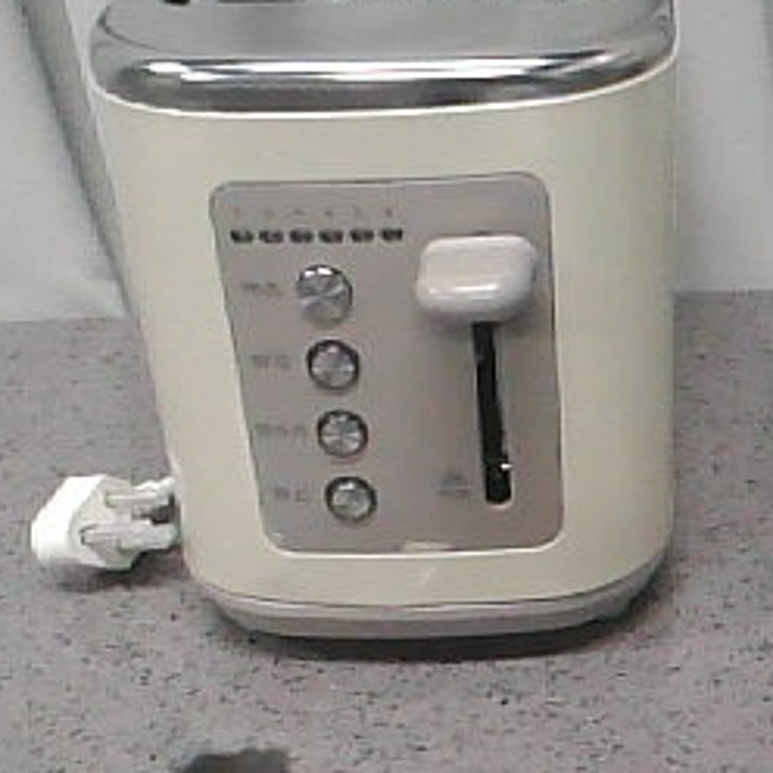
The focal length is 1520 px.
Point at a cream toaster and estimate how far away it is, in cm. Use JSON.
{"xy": [384, 88], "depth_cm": 35.7}
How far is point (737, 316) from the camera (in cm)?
64.1
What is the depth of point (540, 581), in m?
0.434
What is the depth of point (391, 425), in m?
0.405
